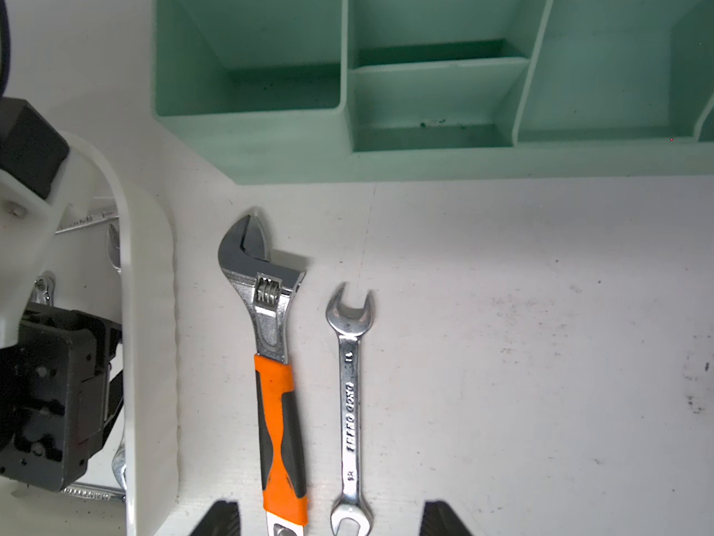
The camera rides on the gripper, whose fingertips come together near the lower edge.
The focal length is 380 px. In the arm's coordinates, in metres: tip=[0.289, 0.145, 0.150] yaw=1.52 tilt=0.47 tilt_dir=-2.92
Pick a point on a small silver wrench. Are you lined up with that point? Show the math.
Small silver wrench: pixel (351, 320)
Where the gripper would land: (352, 394)
Error right in the picture ≈ -0.001 m
Error up in the picture ≈ 0.043 m
Picture right, in the arm's axes = (cos(yaw), sin(yaw)) = (cos(1.52), sin(1.52)) = (0.051, 0.999)
Picture up, in the arm's axes = (-sin(yaw), cos(yaw)) = (-0.999, 0.051)
Move = error right * picture right + error up * picture up = -0.001 * (0.051, 0.999) + 0.043 * (-0.999, 0.051) = (-0.043, 0.001) m
Goal = tip + move = (0.289, 0.145) + (-0.043, 0.001) = (0.246, 0.146) m
Length of the move = sqrt((-0.043)^2 + 0.001^2) = 0.043 m
Lined up (within 0.02 m)? 0.043 >= 0.02, so no
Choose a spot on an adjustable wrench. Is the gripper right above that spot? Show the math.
Adjustable wrench: pixel (265, 283)
Where the gripper would land: (352, 394)
Error right in the picture ≈ -0.053 m
Error up in the picture ≈ 0.063 m
Picture right, in the arm's axes = (cos(yaw), sin(yaw)) = (cos(1.52), sin(1.52)) = (0.051, 0.999)
Picture up, in the arm's axes = (-sin(yaw), cos(yaw)) = (-0.999, 0.051)
Move = error right * picture right + error up * picture up = -0.053 * (0.051, 0.999) + 0.063 * (-0.999, 0.051) = (-0.066, -0.050) m
Goal = tip + move = (0.289, 0.145) + (-0.066, -0.050) = (0.223, 0.095) m
Length of the move = sqrt((-0.066)^2 + (-0.050)^2) = 0.083 m
Lined up (within 0.02 m)? 0.083 >= 0.02, so no
